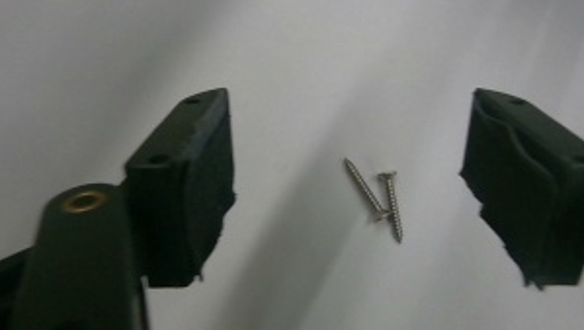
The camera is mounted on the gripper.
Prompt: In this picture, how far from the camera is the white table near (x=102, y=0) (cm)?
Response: 15.1

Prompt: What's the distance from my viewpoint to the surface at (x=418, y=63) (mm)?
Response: 163

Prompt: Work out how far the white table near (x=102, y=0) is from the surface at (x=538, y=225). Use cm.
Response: 15.2

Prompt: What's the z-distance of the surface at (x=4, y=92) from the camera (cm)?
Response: 13.9

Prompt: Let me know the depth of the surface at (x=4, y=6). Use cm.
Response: 14.5

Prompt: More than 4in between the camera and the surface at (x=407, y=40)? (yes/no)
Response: Yes.

